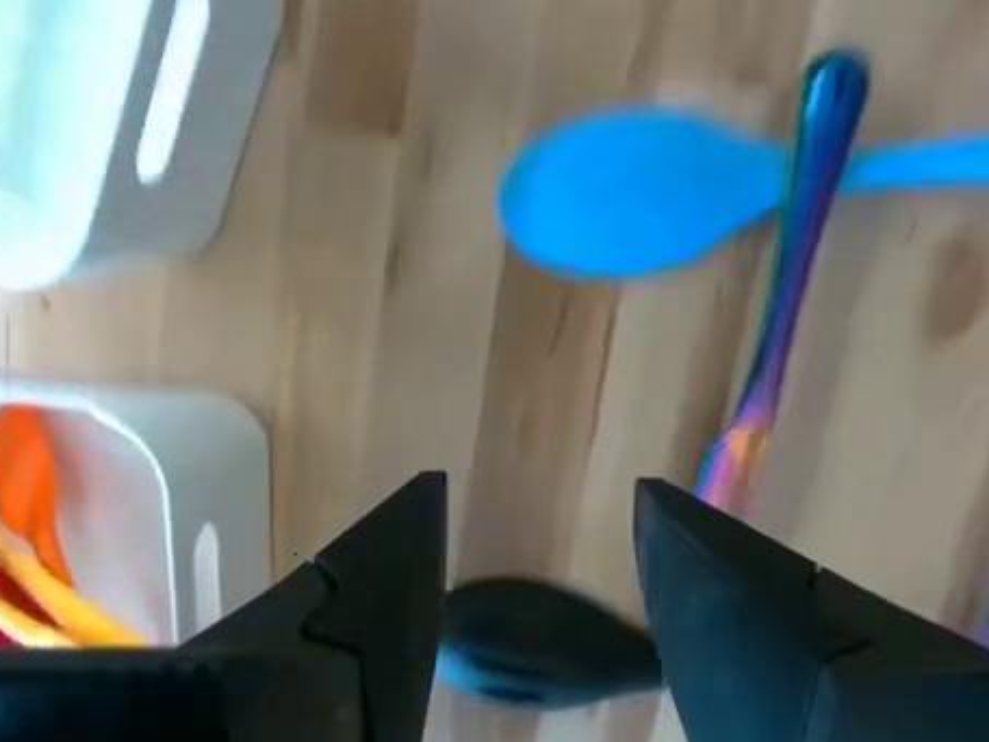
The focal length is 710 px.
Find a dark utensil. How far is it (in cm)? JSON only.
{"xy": [536, 643], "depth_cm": 26.4}
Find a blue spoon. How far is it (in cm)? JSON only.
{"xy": [645, 192], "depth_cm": 23.9}
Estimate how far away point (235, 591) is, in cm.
25.5
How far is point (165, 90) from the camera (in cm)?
20.6
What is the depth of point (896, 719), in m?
0.050
